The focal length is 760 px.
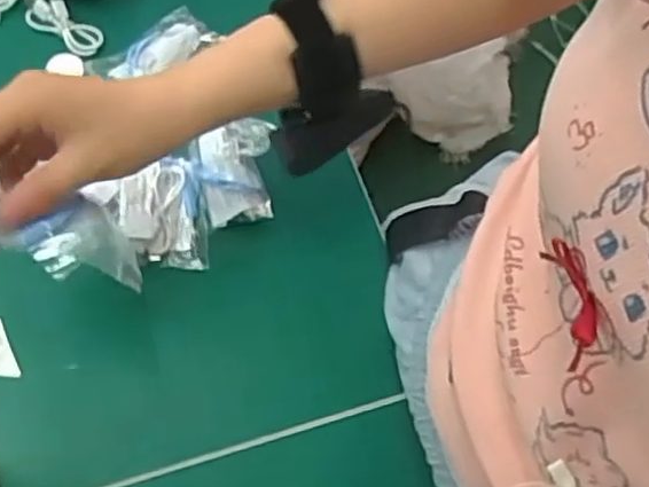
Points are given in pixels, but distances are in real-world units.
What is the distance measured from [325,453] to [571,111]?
32.7cm

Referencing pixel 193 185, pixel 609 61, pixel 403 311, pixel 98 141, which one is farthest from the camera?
pixel 193 185

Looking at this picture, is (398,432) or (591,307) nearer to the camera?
(591,307)

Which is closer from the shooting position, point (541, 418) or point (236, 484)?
point (541, 418)

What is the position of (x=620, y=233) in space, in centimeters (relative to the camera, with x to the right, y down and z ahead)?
(8.2, -0.3, 22.4)

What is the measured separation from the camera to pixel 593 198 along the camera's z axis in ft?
0.761

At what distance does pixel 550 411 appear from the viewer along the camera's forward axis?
0.997ft

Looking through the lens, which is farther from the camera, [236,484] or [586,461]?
[236,484]

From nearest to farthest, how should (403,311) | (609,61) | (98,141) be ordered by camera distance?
(609,61), (98,141), (403,311)

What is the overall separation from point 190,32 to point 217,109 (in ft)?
0.698

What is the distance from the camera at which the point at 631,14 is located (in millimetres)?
214

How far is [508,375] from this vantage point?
326mm

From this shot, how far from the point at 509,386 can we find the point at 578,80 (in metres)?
0.140

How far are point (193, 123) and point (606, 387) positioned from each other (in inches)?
8.93

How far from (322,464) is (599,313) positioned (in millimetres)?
302

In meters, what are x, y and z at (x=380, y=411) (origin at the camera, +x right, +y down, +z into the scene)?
(0.036, 0.112, 0.511)

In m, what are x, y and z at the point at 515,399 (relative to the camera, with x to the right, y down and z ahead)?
(0.077, 0.064, 0.322)

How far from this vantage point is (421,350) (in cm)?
43.0

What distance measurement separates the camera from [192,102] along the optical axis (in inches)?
14.88

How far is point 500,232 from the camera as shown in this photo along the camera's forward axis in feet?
1.128

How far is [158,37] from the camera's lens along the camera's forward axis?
0.568 metres

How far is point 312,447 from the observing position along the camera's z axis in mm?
500
